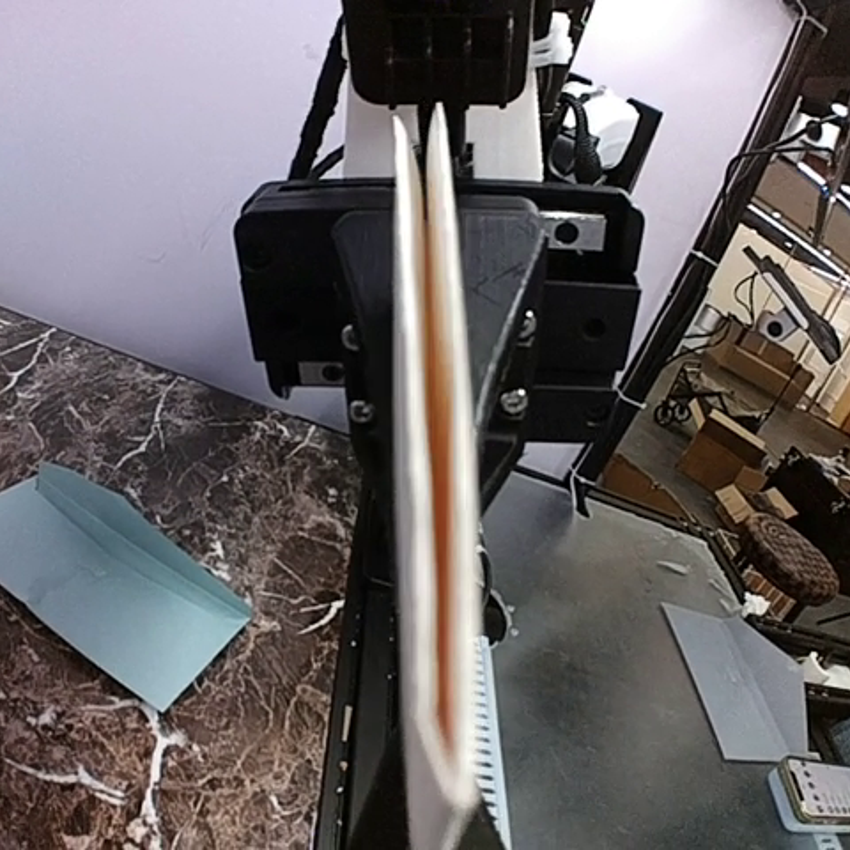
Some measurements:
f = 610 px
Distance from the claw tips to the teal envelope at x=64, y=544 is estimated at 15 inches.
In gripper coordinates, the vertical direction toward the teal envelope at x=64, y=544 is down.
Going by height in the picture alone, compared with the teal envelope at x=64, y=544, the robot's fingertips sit lower.
